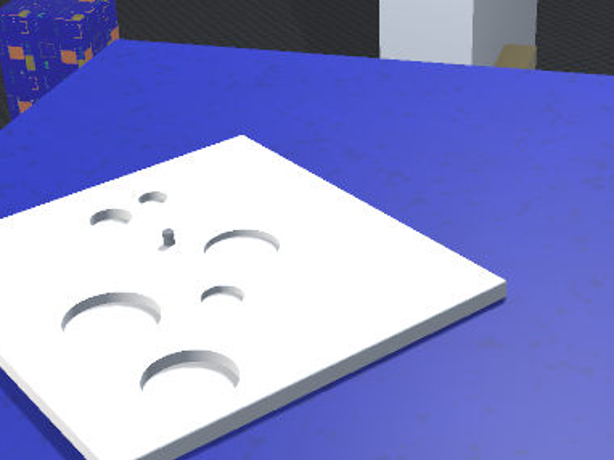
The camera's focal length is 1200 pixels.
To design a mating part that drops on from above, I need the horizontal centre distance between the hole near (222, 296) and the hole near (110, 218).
0.104 m
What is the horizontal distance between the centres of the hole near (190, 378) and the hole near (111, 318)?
0.063 m
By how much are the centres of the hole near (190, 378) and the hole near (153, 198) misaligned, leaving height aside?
0.169 m
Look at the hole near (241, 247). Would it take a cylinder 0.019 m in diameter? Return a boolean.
true
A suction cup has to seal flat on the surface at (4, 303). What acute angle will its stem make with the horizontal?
90°
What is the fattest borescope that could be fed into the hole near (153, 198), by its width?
0.016 m
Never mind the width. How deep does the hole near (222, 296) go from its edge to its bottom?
0.004 m
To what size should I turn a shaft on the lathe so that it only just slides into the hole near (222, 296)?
0.021 m
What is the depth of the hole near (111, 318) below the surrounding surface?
0.006 m
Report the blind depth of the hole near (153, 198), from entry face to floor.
0.005 m
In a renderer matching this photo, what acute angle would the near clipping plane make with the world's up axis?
29°
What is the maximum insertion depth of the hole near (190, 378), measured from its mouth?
0.006 m
